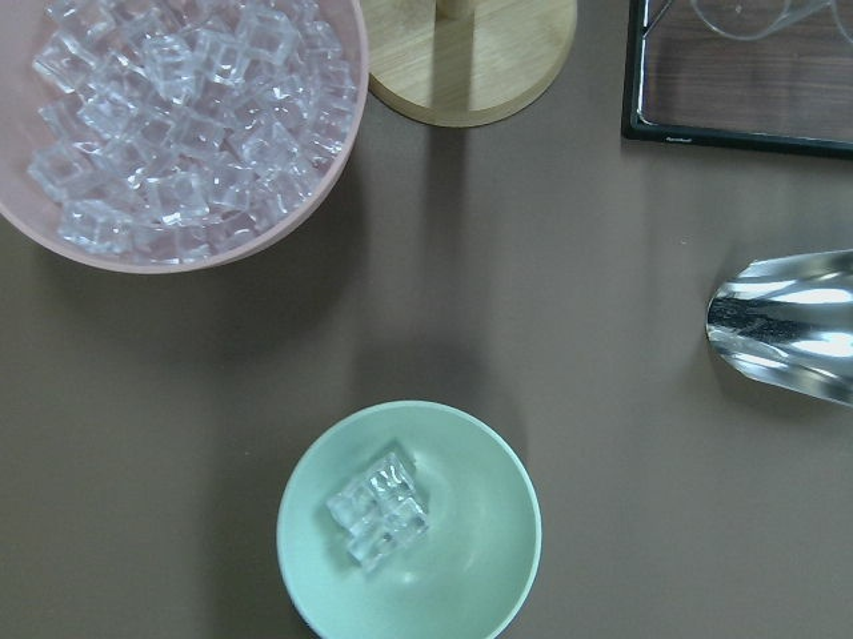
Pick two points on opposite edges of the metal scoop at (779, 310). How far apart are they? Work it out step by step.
Actual size: about 7.3 cm
Opposite edges: (779, 258), (779, 386)
Size in the image = 386 - 258 = 128 px
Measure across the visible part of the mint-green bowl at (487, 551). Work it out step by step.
Actual size: about 13.4 cm
Opposite edges: (277, 519), (540, 519)
Size in the image = 540 - 277 = 263 px
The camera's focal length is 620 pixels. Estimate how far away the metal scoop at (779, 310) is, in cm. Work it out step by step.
Depth = focal length * actual size / size in the image = 620 * 7.3 / 128 = 35.4 cm
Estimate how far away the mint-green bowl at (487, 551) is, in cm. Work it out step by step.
Depth = focal length * actual size / size in the image = 620 * 13.4 / 263 = 31.6 cm
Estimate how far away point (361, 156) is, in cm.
37.0
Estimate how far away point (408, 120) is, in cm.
37.2
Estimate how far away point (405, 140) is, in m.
0.371
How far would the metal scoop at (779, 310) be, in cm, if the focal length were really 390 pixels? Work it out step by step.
Depth = focal length * actual size / size in the image = 390 * 7.3 / 128 = 22.2 cm
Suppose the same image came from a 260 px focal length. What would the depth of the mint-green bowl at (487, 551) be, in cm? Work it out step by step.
Depth = focal length * actual size / size in the image = 260 * 13.4 / 263 = 13.2 cm
